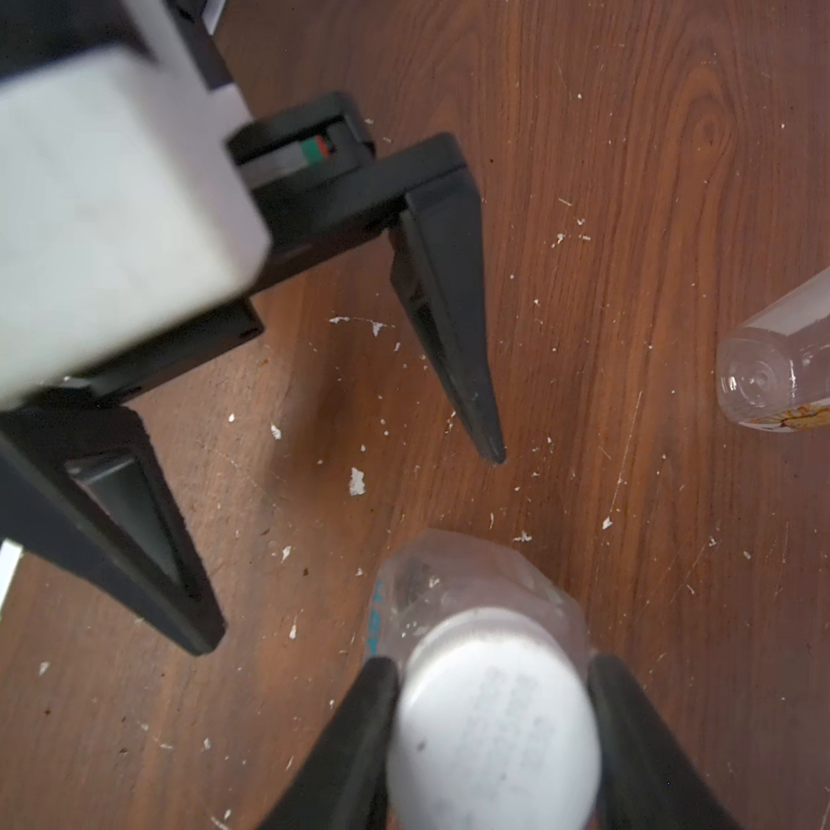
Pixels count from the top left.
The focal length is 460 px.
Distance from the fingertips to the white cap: 0.5in.
